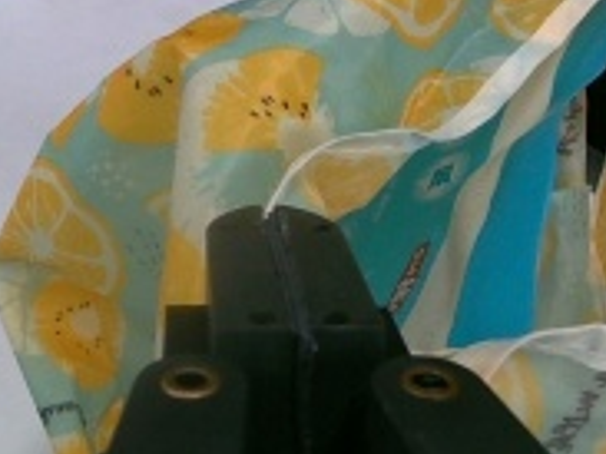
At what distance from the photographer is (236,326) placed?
0.08 metres

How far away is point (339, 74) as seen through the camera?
15.9 cm

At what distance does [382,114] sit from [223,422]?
0.11 m

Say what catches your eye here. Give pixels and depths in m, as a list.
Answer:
- lemon-print bag [422, 38]: 0.178 m

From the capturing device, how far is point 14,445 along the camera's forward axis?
320 mm

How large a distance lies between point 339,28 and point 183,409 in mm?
118

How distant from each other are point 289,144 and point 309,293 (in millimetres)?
62

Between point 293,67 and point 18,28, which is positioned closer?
point 293,67

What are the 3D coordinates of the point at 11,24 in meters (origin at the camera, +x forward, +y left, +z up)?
(0.431, 0.184, 0.128)

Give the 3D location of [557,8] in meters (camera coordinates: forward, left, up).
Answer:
(0.199, -0.066, 0.058)

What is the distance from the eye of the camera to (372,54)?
16.6cm

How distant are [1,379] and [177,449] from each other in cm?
30.7

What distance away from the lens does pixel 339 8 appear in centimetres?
16.8

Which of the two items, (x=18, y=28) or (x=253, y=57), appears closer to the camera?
(x=253, y=57)

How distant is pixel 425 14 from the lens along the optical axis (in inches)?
7.05

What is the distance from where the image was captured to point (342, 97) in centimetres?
15.7

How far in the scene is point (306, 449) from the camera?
82 millimetres
